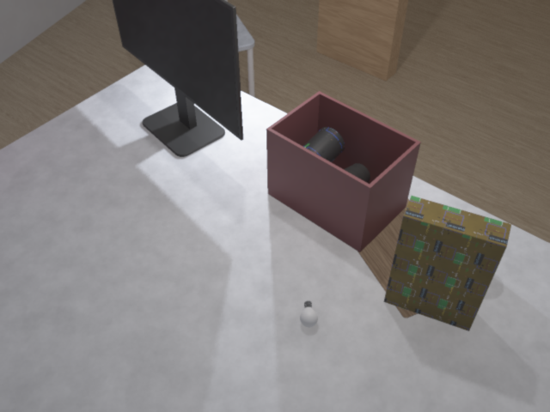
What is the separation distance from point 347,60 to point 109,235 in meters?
2.34

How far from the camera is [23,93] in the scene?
128.97 inches

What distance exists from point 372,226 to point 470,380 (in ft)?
1.31

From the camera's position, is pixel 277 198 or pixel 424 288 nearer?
pixel 424 288

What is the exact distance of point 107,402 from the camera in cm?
115.1

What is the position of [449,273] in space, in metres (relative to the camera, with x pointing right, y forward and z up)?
(0.344, 1.154, -0.133)

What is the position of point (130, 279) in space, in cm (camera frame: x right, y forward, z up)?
(-33.6, 135.5, -17.0)

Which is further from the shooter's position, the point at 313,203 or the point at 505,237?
the point at 313,203

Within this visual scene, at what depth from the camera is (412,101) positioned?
10.512ft

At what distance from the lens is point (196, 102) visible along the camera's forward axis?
156.8 centimetres

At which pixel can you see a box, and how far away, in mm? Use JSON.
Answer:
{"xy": [444, 262], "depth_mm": 1137}

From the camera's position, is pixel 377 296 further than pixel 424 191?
No

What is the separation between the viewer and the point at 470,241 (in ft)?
3.52

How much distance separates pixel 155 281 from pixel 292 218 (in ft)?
1.23

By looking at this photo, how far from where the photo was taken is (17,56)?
354.1 cm

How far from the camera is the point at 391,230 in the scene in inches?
57.13

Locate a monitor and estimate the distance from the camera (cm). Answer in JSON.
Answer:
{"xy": [189, 64], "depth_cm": 149.0}

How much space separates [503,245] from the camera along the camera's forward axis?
1.05 meters

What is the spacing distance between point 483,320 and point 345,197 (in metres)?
0.40
